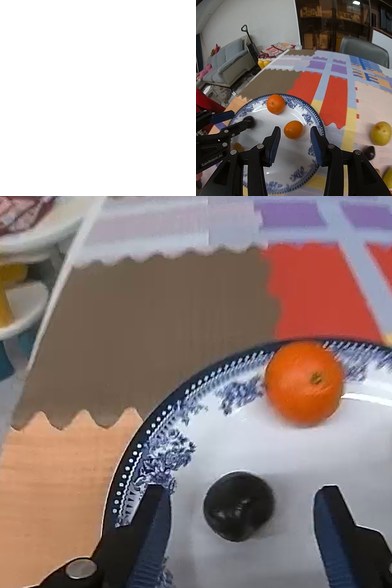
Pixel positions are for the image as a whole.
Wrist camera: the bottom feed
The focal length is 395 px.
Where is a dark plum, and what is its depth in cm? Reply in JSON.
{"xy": [237, 505], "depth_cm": 15.0}
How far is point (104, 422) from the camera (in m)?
0.206
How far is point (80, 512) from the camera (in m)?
0.172
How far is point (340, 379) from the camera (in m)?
0.187
